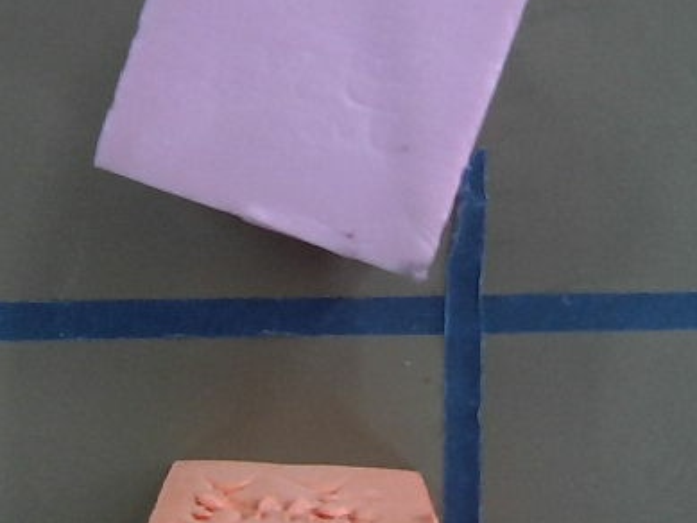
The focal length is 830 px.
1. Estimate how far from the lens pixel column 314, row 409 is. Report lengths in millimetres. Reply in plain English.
That's 212 mm.
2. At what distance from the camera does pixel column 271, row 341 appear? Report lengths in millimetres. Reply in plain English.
Roughly 209 mm from the viewpoint.
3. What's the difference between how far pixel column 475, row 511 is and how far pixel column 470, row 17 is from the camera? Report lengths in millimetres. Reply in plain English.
That's about 74 mm.
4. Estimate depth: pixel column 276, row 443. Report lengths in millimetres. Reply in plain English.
212 mm, roughly.
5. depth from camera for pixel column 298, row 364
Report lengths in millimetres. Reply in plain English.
The camera is 210 mm from pixel column 298, row 364.
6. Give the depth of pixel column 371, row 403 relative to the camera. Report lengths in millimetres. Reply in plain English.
Maybe 213 mm.
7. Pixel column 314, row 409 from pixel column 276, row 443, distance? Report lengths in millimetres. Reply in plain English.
It comes to 13 mm.
